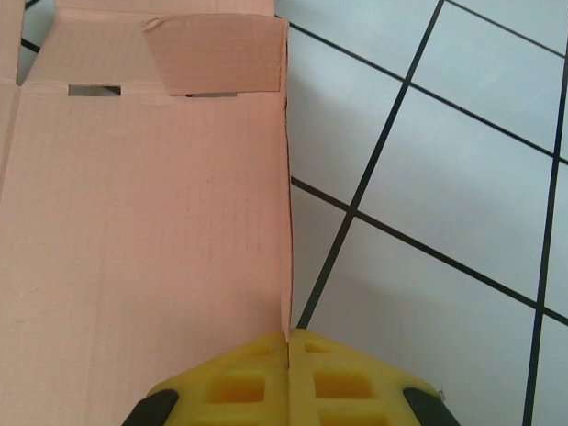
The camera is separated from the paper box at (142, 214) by 126 mm.
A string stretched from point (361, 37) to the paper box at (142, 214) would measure 182 mm.
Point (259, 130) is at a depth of 142 mm.
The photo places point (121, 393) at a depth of 110 mm.
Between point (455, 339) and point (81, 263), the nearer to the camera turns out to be point (81, 263).
